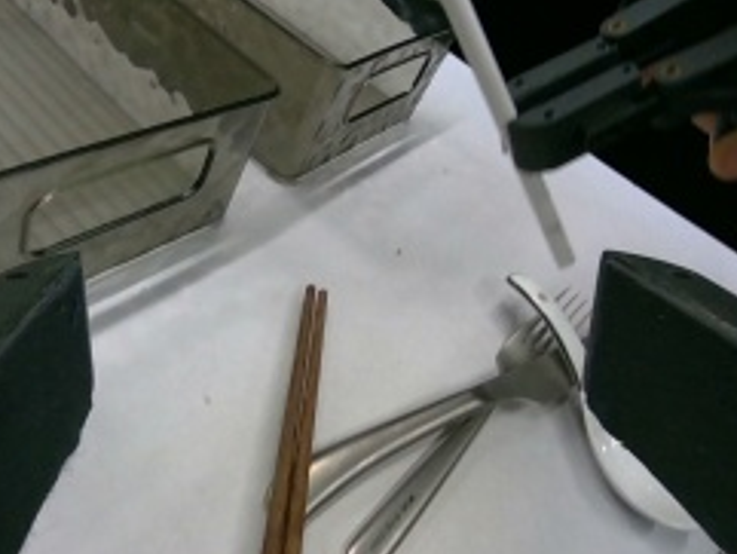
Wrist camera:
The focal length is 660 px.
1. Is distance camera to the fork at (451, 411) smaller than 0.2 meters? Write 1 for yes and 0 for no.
0
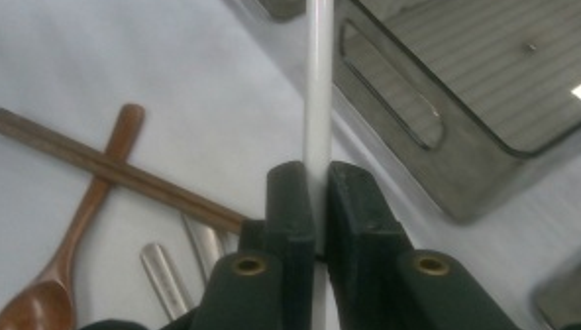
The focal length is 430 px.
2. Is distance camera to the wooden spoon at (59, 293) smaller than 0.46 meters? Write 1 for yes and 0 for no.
1
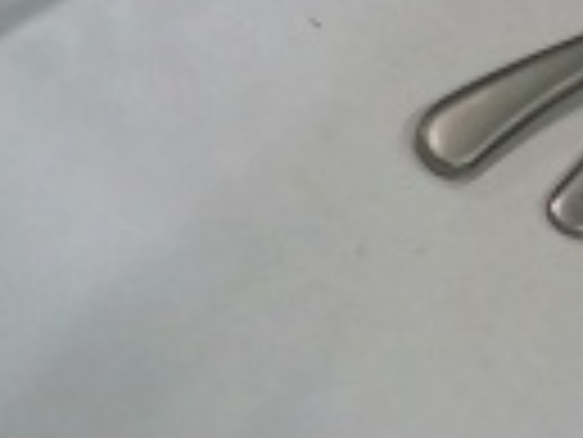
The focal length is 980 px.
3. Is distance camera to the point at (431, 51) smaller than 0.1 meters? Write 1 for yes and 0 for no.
0
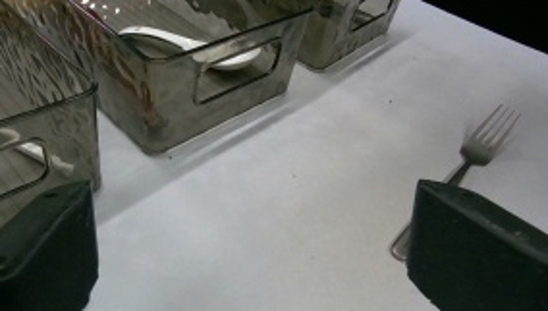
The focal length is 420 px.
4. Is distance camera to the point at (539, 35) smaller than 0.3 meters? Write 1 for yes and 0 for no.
0
